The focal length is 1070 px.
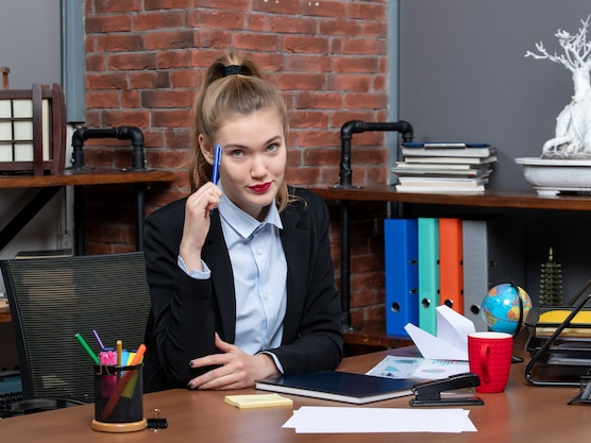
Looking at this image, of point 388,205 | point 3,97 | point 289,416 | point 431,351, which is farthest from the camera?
point 388,205

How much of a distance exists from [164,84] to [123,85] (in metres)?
0.20

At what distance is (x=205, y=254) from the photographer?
2.19 m

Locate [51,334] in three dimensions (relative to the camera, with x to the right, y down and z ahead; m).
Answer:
(-0.53, 0.25, 2.34)

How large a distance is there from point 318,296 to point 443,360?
318 millimetres

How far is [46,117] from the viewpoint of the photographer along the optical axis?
129 inches

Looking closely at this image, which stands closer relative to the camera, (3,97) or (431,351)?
(431,351)

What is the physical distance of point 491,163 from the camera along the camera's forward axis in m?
3.68

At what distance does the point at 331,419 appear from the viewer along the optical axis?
1.73m

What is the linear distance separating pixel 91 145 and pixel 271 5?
808 mm

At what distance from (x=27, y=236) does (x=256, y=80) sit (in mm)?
1686

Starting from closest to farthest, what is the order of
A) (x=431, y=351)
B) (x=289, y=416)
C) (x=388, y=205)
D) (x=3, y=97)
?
1. (x=289, y=416)
2. (x=431, y=351)
3. (x=3, y=97)
4. (x=388, y=205)

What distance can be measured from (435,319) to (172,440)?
1.99m

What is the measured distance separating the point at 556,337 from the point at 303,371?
1.63ft

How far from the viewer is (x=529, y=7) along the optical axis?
3.58 m

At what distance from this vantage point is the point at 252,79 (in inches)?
90.7

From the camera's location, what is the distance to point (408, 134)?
12.4 ft

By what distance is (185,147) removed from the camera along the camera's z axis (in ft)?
11.4

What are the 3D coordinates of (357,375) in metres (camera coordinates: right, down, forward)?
(0.12, 0.29, 2.03)

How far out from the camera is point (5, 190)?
3.66 meters

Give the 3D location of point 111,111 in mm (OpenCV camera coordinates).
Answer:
(-638, -383, 3693)

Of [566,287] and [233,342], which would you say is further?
[566,287]

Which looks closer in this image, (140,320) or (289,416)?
(289,416)
